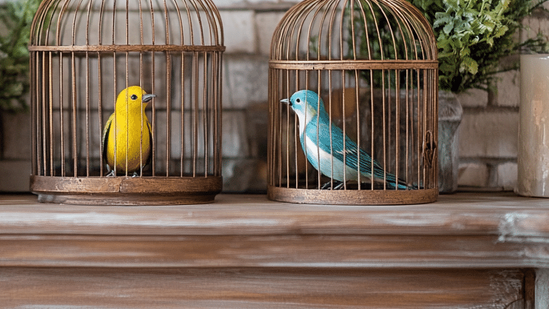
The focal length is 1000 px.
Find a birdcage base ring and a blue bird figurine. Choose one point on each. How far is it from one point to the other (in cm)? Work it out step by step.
Birdcage base ring: at (126, 191), depth ≈ 116.5 cm
Blue bird figurine: at (333, 145), depth ≈ 118.6 cm
Difference in the image plane ≈ 25.2 cm
Depth difference = 118.6 - 116.5 = 2.1 cm
Distance = √(difference in the image plane² + depth difference²) = √(25.2² + 2.1²) = 25.3 cm
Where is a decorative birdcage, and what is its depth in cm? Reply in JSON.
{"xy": [126, 82], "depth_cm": 123.0}
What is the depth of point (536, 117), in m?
1.24
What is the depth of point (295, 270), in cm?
115.7
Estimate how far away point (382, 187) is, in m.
1.21
